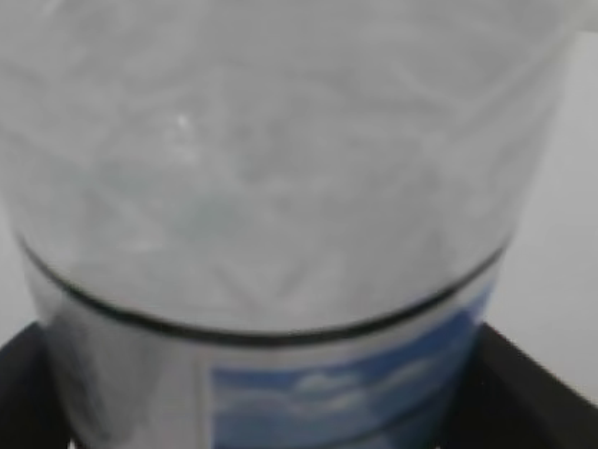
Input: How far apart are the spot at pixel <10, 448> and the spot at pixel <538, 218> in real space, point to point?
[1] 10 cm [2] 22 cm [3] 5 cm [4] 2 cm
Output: [2] 22 cm
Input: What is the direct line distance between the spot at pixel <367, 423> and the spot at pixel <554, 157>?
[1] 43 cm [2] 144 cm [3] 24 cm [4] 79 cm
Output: [3] 24 cm
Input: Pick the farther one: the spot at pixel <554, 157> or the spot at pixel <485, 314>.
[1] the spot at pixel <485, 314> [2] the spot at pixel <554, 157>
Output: [2] the spot at pixel <554, 157>
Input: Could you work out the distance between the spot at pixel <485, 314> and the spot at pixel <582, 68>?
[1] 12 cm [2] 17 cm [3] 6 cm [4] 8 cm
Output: [2] 17 cm
